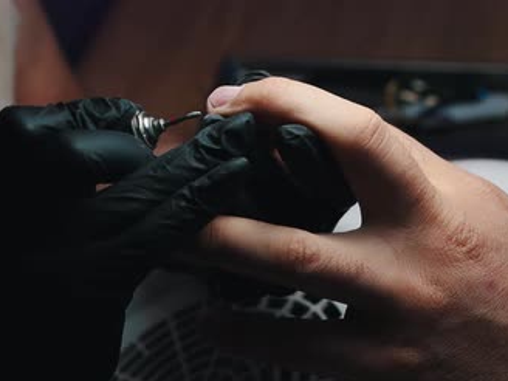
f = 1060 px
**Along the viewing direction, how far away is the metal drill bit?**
41.6 cm

